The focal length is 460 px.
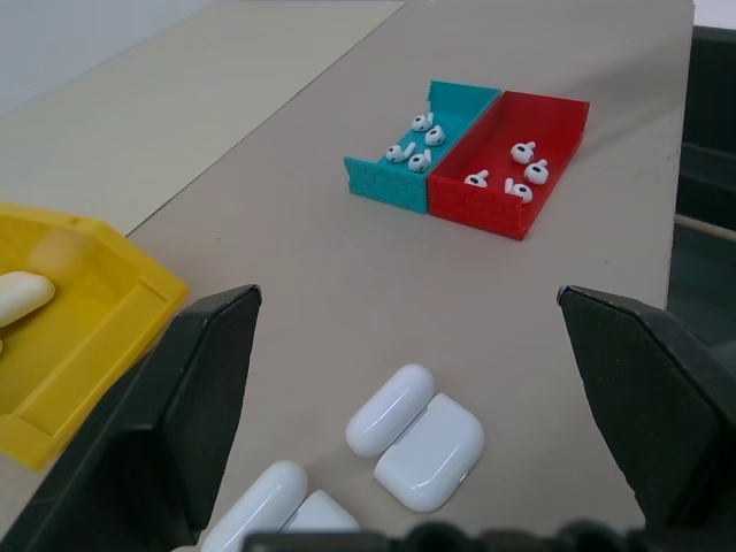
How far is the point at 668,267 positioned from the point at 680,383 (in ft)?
0.73

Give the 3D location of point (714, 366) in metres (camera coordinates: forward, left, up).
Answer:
(0.064, -0.050, -0.013)

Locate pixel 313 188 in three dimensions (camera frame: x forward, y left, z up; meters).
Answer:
(0.350, 0.042, 0.069)

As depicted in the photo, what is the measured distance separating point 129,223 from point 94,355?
14.7 centimetres

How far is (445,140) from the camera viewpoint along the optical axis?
1.216 feet

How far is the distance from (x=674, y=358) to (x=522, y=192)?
9.72 inches

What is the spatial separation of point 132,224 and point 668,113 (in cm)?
41.9

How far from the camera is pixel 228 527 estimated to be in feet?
0.54

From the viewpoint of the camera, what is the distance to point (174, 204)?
1.180 ft

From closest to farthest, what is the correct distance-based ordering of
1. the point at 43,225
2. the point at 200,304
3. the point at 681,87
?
the point at 200,304 → the point at 43,225 → the point at 681,87

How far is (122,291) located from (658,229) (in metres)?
0.32

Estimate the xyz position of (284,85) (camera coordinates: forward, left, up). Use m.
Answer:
(0.485, 0.089, 0.206)

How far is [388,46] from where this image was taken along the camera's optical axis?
0.53 metres

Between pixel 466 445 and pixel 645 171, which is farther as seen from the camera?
pixel 645 171

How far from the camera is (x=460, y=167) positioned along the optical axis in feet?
1.08

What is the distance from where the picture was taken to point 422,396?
195mm

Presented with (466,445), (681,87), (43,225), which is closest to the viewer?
(466,445)

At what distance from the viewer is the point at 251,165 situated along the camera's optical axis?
385 mm

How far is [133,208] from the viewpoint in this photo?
0.36 metres

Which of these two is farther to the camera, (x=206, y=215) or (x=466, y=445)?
(x=206, y=215)

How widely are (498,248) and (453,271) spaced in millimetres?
33

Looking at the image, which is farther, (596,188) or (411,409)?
(596,188)

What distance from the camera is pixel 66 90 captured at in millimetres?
566
